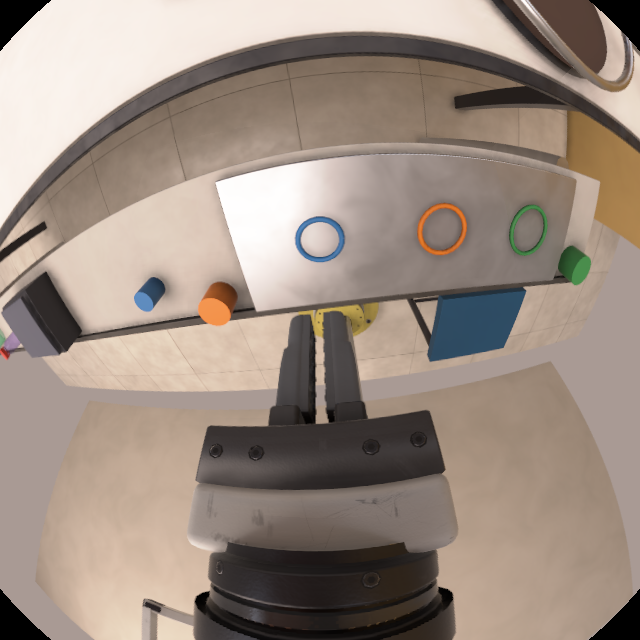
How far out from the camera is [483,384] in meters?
1.572

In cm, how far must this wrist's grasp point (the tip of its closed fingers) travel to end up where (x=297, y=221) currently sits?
14.1

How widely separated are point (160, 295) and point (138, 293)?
0.103 feet

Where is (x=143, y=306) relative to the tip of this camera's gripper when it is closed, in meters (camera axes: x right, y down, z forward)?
(-0.219, -0.019, 0.130)

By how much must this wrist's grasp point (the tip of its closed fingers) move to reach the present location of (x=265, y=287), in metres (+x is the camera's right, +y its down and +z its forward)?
(-0.061, -0.039, 0.147)

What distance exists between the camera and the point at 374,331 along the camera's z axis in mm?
1258

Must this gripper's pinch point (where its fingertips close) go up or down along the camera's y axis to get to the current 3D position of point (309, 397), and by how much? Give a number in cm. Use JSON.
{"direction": "down", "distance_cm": 2.6}

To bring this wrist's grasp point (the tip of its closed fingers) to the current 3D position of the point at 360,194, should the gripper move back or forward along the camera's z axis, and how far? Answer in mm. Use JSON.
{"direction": "forward", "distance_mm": 83}

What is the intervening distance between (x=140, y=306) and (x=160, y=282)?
0.133 ft

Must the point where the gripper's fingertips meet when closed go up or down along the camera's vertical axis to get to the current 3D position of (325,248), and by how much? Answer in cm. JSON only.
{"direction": "up", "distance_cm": 7.5}

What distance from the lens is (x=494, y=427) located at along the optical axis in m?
1.298

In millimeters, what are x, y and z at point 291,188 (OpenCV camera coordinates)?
(-26, -121, 209)

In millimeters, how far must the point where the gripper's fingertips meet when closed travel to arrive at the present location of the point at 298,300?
163

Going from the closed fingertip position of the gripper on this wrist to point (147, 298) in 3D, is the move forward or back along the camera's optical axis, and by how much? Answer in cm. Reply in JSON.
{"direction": "forward", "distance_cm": 12.3}

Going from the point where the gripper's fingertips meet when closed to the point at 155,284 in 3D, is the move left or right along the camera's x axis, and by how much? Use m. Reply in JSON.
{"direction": "left", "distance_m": 0.206}

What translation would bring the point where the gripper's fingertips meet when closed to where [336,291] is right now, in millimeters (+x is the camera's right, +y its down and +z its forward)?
(19, -35, 152)

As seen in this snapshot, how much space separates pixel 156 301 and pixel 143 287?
0.081ft

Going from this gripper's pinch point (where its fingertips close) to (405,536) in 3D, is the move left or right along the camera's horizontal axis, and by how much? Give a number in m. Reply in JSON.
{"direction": "right", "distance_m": 0.019}

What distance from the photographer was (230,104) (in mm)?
596

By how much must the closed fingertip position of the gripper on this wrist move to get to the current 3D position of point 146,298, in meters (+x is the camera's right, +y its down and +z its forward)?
(-0.209, -0.028, 0.123)
